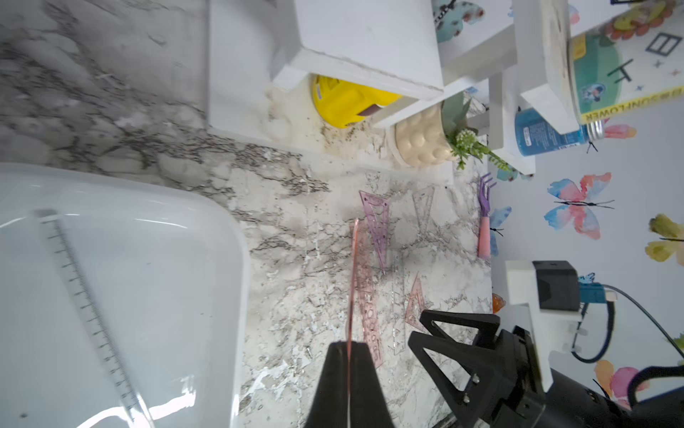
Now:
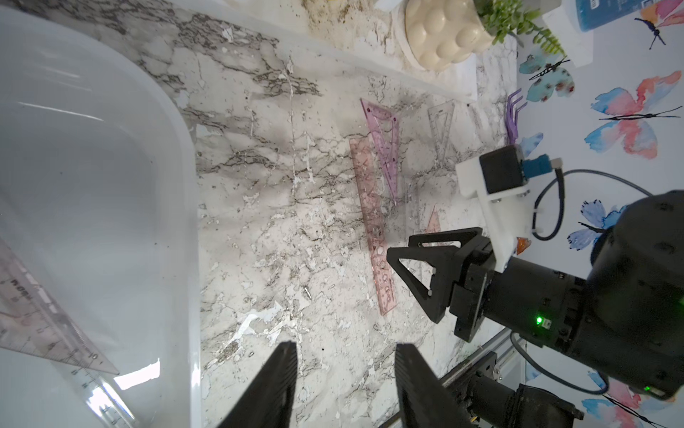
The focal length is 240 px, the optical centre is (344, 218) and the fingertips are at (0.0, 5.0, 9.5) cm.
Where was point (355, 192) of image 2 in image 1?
[351, 265]
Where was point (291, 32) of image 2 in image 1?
[312, 152]
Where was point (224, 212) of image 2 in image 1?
[252, 286]
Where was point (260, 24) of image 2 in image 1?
[291, 149]
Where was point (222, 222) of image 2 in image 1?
[250, 294]
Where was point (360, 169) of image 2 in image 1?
[357, 246]
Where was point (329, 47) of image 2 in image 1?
[338, 158]
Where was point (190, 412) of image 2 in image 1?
out of view
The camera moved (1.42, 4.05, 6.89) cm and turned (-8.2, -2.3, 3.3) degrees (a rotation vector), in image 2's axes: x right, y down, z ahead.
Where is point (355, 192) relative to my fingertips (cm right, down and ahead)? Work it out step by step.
In image 1: (351, 265)
Lens distortion: small, but non-square pixels can throw off triangulation
Estimated depth ≈ 28.1 cm
Right of the camera ≈ 1.2 cm
Down from the camera ≈ -2.8 cm
From the fingertips = (right, down, depth) - fingertips = (1.2, -2.8, 28.1) - (0.0, 5.0, 9.5) = (1.2, -7.8, 18.6) cm
Would the fingertips close on that exact spot? no
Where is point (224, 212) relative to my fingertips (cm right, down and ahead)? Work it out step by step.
In image 1: (252, 286)
Lens distortion: small
Corrected for the turn = (252, 286) rotated by (8.2, 2.3, -3.3) degrees = (268, 254)
Disparity in x = 268 - 224 = 44 px
Pixels from centre = 268 - 344 = -76 px
Depth = (focal length · move right - pixels from centre · move ahead) / disparity = (240 · 1.42 - (-76) · 6.89) / 44 = (340.8 - (-523.64)) / 44 = 864.44 / 44 = 19.6 cm
Right of the camera = (x - centre x) · depth / focal length = (224 - 344) · 19.6 / 240 = -9.8 cm
Down from the camera = (y - centre y) · depth / focal length = (212 - 218) · 19.6 / 240 = -0.5 cm
From the fingertips = (right, down, depth) - fingertips = (-9.8, -0.5, 19.6) - (0.0, 5.0, 9.5) = (-9.8, -5.5, 10.1) cm
Would the fingertips close on that exact spot? no
